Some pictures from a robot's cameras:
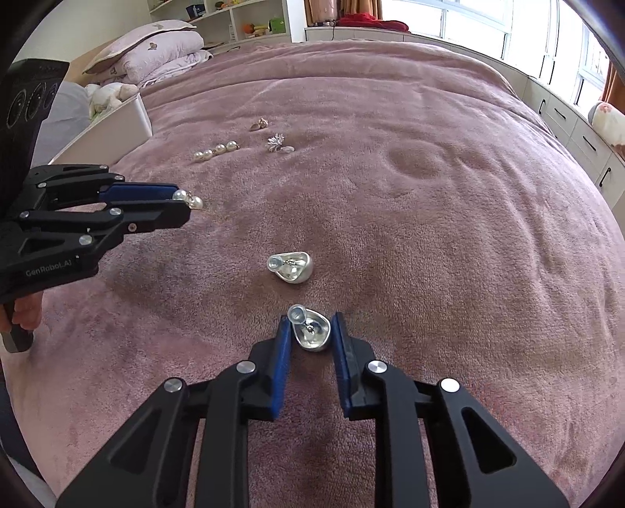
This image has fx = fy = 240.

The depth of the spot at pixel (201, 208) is 18 cm.
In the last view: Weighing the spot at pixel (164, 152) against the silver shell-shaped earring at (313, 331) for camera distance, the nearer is the silver shell-shaped earring at (313, 331).
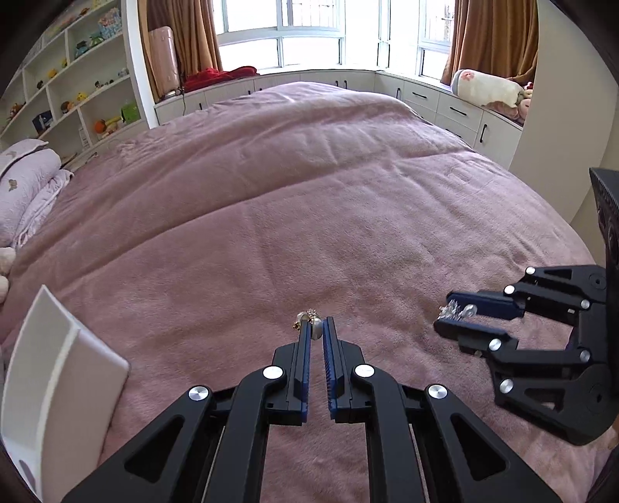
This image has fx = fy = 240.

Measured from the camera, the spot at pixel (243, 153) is 40 cm away.
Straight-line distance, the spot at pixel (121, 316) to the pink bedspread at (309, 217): 28 cm.
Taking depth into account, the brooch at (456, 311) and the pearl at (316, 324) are 10 cm apart.
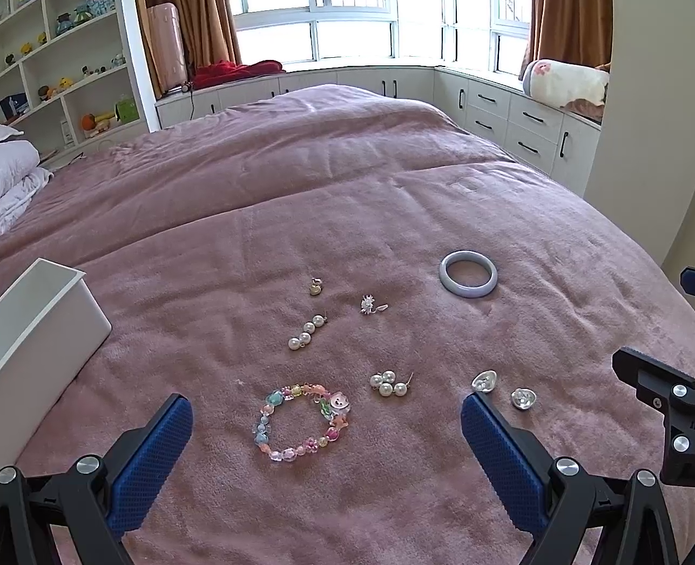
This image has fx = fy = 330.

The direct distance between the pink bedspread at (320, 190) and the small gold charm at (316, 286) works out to 24 cm.
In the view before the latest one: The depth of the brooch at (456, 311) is 14 cm.
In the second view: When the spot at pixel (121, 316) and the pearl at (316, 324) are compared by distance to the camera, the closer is the pearl at (316, 324).
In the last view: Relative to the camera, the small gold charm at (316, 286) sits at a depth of 37 cm.
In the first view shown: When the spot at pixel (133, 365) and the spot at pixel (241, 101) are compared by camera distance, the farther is the spot at pixel (241, 101).
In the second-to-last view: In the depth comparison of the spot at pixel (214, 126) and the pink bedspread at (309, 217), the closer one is the pink bedspread at (309, 217).
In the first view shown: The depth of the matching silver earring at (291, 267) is 13 cm.
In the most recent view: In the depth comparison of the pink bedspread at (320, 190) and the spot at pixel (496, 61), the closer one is the pink bedspread at (320, 190).
